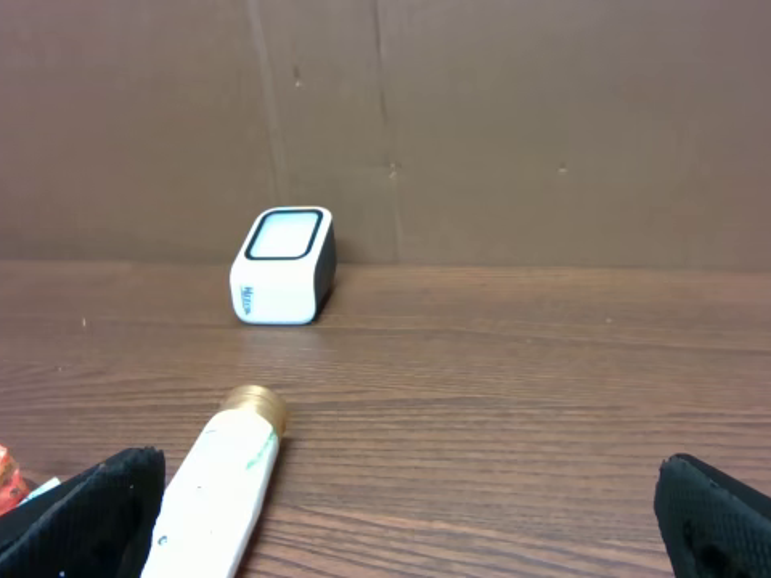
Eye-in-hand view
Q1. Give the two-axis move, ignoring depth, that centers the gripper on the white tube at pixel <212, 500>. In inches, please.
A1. left: 4.4, down: 6.2

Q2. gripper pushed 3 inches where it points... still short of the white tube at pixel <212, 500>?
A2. yes

